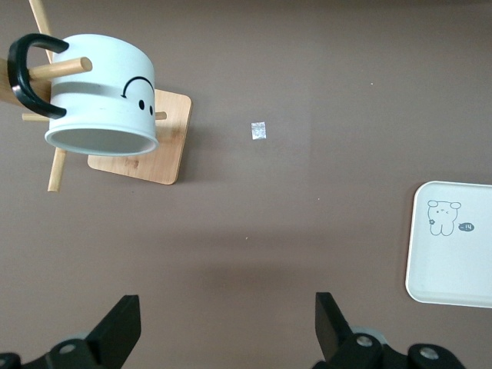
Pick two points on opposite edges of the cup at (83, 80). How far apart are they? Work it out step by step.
Actual span ≈ 11.5 cm
Edge pixels: (83, 34), (83, 153)
Span in the image = 153 - 34 = 119 px
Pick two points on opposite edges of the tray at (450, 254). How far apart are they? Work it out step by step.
Actual span ≈ 21.8 cm
Edge pixels: (448, 304), (456, 183)
Span in the image = √((456 - 448)² + (304 - 183)²) = 121 px
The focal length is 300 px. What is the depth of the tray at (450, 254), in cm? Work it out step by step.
Distance from the camera = focal length · actual span / span in the image = 300 · 21.8 / 121 = 54.0 cm
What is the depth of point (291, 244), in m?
0.538
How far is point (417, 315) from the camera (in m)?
0.540
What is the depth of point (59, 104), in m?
0.242
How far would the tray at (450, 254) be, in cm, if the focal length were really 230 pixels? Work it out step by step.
Distance from the camera = focal length · actual span / span in the image = 230 · 21.8 / 121 = 41.4 cm
